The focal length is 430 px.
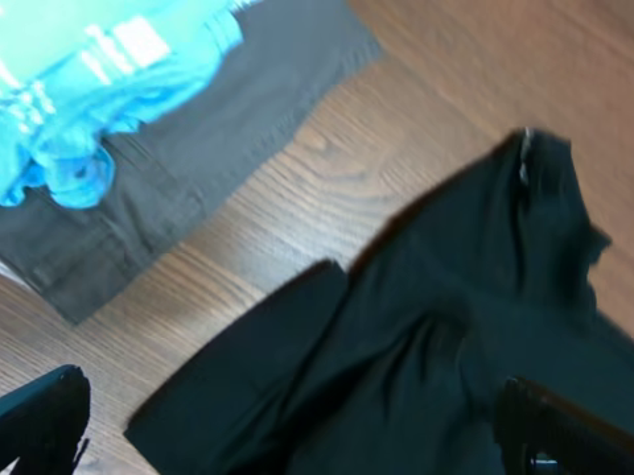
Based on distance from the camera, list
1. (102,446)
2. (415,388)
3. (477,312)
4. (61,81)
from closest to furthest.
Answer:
1. (61,81)
2. (102,446)
3. (415,388)
4. (477,312)

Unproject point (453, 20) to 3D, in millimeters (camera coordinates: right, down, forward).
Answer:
(110, -176, 352)

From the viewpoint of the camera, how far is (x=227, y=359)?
30.8cm

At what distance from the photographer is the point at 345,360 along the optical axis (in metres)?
0.324

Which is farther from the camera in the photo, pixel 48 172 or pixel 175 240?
pixel 175 240

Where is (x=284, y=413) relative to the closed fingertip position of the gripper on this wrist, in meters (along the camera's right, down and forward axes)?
(-0.018, 0.096, 0.219)

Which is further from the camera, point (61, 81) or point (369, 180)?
point (369, 180)

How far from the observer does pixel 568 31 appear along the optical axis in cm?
38.3

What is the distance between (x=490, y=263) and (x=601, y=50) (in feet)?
0.721

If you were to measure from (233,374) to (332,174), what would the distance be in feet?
0.542

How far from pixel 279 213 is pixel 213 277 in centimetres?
6.8

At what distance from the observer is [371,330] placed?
332 mm

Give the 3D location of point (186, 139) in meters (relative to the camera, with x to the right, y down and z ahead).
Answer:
(-0.074, -0.056, 0.240)

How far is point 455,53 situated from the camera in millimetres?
353

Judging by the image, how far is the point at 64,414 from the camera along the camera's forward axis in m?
0.083

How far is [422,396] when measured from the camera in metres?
0.347

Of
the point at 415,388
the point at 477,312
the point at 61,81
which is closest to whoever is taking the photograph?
the point at 61,81

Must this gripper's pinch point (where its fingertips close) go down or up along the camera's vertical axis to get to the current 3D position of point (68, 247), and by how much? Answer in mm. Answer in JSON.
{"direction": "up", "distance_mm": 29}

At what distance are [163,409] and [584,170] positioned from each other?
0.404 metres

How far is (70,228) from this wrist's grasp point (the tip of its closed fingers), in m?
0.178

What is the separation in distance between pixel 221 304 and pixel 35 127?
0.164 meters

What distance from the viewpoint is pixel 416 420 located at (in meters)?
0.346

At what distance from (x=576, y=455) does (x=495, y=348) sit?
1.079ft

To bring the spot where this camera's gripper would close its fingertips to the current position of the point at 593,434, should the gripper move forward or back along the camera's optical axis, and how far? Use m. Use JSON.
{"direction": "back", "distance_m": 0.027}

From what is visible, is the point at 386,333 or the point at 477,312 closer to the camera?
the point at 386,333

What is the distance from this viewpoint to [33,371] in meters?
0.277

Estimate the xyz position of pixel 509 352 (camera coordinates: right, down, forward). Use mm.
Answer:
(166, 100, 379)
